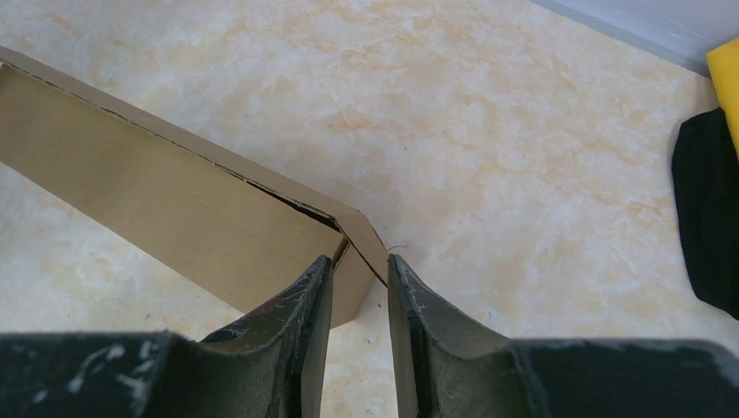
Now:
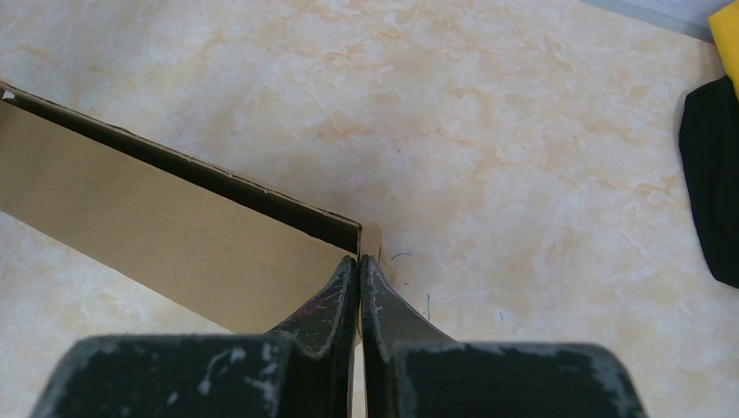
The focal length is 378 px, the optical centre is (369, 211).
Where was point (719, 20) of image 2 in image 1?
[716, 57]
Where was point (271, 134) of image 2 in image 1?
[283, 121]
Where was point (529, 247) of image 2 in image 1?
[522, 251]
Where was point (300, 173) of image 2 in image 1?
[307, 160]
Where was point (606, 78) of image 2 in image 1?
[608, 100]
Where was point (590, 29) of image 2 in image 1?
[596, 53]
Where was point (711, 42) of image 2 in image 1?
[708, 76]
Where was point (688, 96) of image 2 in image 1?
[682, 124]
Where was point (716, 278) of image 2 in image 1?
[698, 296]
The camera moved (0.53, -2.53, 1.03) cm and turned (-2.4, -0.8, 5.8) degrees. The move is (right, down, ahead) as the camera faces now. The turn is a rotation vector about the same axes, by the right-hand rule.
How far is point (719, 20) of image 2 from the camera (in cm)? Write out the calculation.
Same point in image 1: (716, 57)
Lens distortion: small
Without the rotation = (716, 57) rotated by (2.4, 0.8, -5.8) degrees = (714, 0)
Disparity in y = 0 - 20 = -20 px
Pixels from centre = 0 - 211 = -211 px
Depth = (focal length × move down - pixels from centre × move ahead) / disparity = (378 × (-2.53) - (-211) × 1.03) / (-20) = (-956.34 - (-217.33)) / (-20) = -739.01 / (-20) = 37.0 cm
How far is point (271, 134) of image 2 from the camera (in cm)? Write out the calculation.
Same point in image 1: (283, 121)
Lens distortion: small
Without the rotation = (283, 121) rotated by (2.4, 0.8, -5.8) degrees = (278, 113)
Disparity in y = 113 - 134 = -21 px
Pixels from centre = 113 - 211 = -98 px
Depth = (focal length × move down - pixels from centre × move ahead) / disparity = (378 × (-2.53) - (-98) × 1.03) / (-21) = (-956.34 - (-100.94)) / (-21) = -855.4 / (-21) = 40.7 cm
